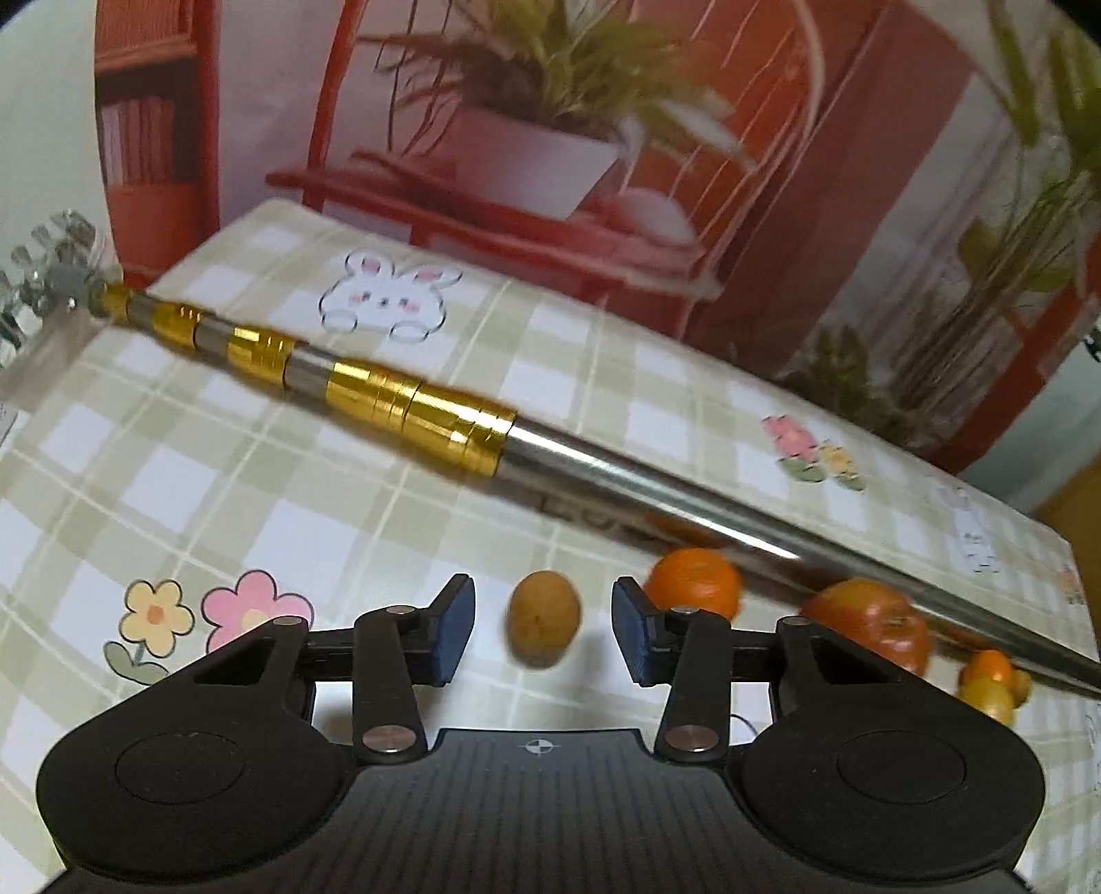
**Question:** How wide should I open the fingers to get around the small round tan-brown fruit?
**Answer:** 0.025 m

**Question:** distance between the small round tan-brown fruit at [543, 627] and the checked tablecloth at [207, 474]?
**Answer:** 0.142 m

